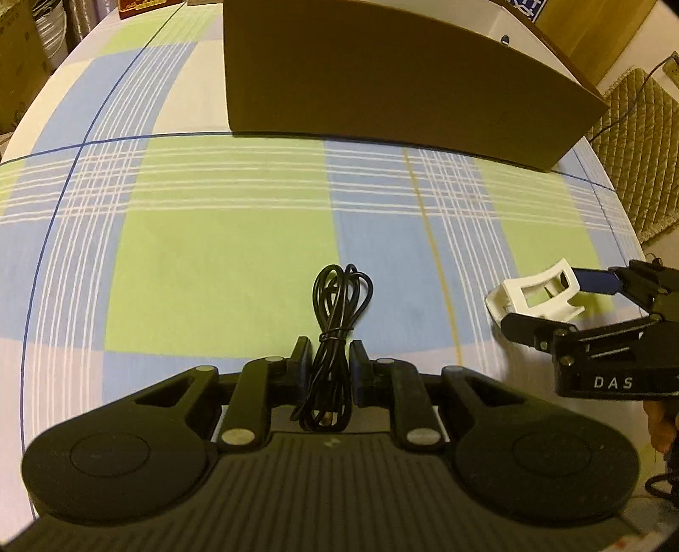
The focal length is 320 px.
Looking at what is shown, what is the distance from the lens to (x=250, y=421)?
6.6 cm

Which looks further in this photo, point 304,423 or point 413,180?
point 413,180

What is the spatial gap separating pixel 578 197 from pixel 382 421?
0.349 meters

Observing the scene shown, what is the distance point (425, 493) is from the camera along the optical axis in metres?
0.044

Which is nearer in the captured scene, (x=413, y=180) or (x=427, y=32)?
(x=427, y=32)

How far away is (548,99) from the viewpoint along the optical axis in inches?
7.57

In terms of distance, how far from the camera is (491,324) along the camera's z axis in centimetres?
19.9

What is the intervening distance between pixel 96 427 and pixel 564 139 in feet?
1.259

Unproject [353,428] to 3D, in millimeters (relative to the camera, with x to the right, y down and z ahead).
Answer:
(12, 84, 153)

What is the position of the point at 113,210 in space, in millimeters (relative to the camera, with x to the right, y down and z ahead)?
(-155, -42, 184)

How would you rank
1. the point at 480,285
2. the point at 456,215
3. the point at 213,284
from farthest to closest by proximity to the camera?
the point at 456,215
the point at 480,285
the point at 213,284

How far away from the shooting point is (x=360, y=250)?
0.206 metres

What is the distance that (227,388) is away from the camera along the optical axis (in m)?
0.093

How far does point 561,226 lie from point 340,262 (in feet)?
0.795

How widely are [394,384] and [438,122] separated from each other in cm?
22.2

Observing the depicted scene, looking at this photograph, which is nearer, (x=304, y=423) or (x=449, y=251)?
(x=304, y=423)

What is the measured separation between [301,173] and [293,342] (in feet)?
0.399

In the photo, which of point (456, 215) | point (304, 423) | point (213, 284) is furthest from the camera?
point (456, 215)

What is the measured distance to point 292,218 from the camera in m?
0.207

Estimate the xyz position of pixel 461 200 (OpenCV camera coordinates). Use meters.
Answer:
(0.107, -0.057, 0.243)

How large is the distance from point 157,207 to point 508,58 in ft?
0.888

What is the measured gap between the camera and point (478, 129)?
236 mm

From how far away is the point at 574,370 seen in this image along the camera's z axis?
0.114m
